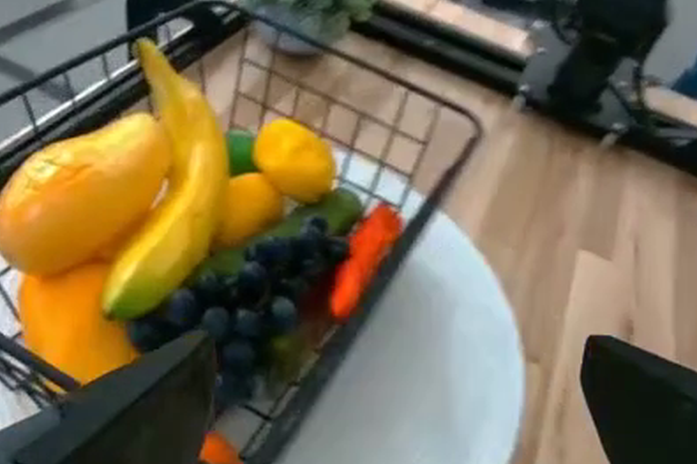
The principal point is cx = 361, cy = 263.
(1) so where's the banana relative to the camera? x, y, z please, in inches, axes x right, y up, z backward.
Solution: (-4.4, 1.8, -13.6)
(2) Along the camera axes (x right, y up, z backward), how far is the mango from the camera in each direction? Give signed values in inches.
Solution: (-5.7, 1.3, -11.4)
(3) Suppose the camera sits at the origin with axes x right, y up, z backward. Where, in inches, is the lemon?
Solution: (-1.8, 2.9, -15.3)
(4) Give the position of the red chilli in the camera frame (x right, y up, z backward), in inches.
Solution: (0.1, 0.1, -14.3)
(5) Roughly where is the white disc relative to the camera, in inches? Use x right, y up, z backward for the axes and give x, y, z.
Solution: (1.2, -3.8, -14.1)
